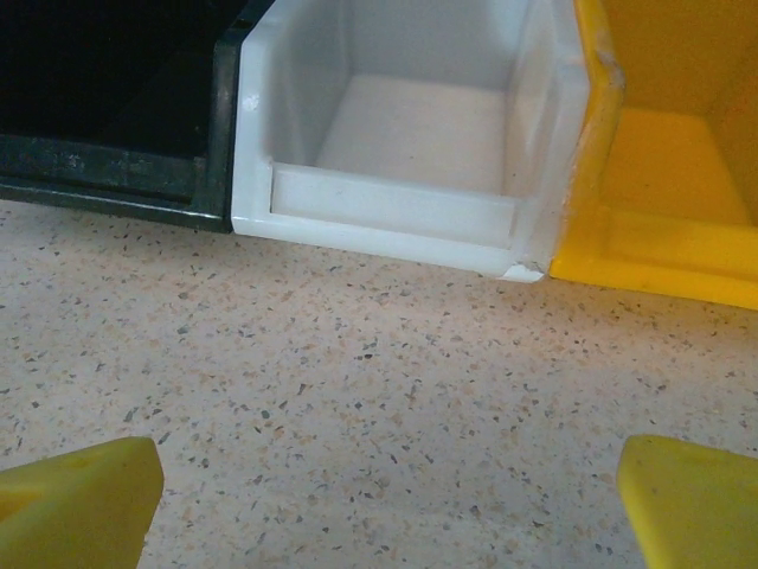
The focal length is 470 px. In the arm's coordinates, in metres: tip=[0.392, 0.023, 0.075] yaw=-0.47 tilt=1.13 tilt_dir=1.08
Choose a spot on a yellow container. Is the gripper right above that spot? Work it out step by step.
Yellow container: at (661, 219)
Going straight down, the gripper lands at: (377, 530)
Gap right in the picture: about 0.097 m
Gap up in the picture: about 0.089 m
Picture right, in the arm's axes = (cos(yaw), sin(yaw)) = (cos(-0.47), sin(-0.47)) = (0.892, -0.453)
Picture up, in the arm's axes = (-sin(yaw), cos(yaw)) = (0.453, 0.892)
Move = gap right * picture right + gap up * picture up = 0.097 * (0.892, -0.453) + 0.089 * (0.453, 0.892) = (0.127, 0.035) m
Goal = tip + move = (0.392, 0.023) + (0.127, 0.035) = (0.519, 0.058) m
Length of the move = sqrt(0.127^2 + 0.035^2) = 0.132 m
Lined up (within 0.02 m)? 0.132 >= 0.02, so no
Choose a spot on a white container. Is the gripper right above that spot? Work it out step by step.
White container: at (409, 129)
Going straight down, the gripper lands at: (377, 530)
Gap right in the picture: about 0.017 m
Gap up in the picture: about 0.208 m
Picture right, in the arm's axes = (cos(yaw), sin(yaw)) = (cos(-0.47), sin(-0.47)) = (0.892, -0.453)
Picture up, in the arm's axes = (-sin(yaw), cos(yaw)) = (0.453, 0.892)
Move = gap right * picture right + gap up * picture up = 0.017 * (0.892, -0.453) + 0.208 * (0.453, 0.892) = (0.109, 0.178) m
Goal = tip + move = (0.392, 0.023) + (0.109, 0.178) = (0.501, 0.201) m
Length of the move = sqrt(0.109^2 + 0.178^2) = 0.209 m
Lined up (within 0.02 m)? 0.209 >= 0.02, so no
